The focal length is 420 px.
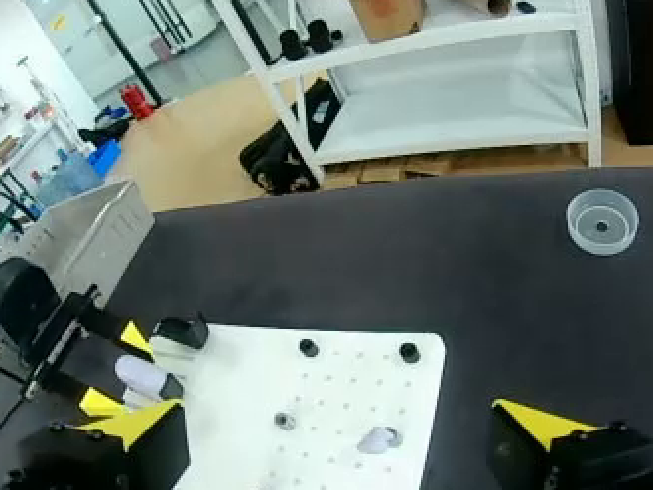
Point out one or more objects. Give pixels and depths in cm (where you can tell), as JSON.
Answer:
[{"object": "white board", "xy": [338, 375], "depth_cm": 29.4}, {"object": "clear round dish", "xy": [598, 217]}]

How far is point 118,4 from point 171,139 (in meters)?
1.71

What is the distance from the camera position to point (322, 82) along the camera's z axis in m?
2.10

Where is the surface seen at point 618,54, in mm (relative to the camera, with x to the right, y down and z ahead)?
(1083, -740, 1182)

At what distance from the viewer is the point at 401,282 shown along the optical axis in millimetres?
336

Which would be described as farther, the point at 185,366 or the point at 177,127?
the point at 177,127

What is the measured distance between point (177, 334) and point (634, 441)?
367 mm

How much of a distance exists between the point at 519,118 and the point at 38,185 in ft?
9.35

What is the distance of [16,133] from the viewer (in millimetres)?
3426

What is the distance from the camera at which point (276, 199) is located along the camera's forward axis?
0.50m

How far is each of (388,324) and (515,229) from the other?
132 millimetres

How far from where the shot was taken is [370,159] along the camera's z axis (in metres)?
1.76

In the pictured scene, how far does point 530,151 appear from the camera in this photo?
146.2cm

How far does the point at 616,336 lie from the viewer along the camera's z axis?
226 mm

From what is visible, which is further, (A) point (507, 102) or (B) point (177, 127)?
(B) point (177, 127)

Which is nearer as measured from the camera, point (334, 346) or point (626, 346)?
point (626, 346)

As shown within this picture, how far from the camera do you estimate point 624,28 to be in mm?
1023

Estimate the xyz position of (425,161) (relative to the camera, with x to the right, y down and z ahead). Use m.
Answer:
(0.389, -0.333, 1.610)
